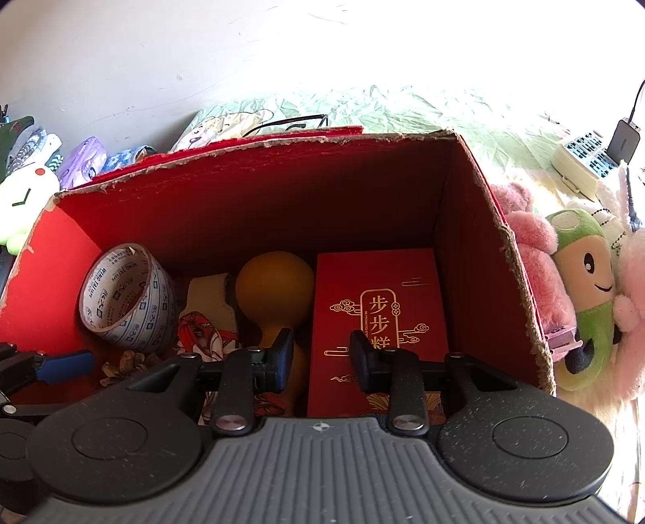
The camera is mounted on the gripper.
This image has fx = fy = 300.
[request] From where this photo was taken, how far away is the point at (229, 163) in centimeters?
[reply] 15.7cm.
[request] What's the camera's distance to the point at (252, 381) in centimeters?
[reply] 7.3cm.
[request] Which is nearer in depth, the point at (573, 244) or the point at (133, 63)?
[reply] The point at (573, 244).
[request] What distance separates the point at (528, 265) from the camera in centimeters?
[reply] 14.7cm.
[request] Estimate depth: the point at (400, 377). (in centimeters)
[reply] 7.7cm.
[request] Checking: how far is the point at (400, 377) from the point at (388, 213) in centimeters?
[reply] 12.8cm.
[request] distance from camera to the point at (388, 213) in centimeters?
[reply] 18.6cm.
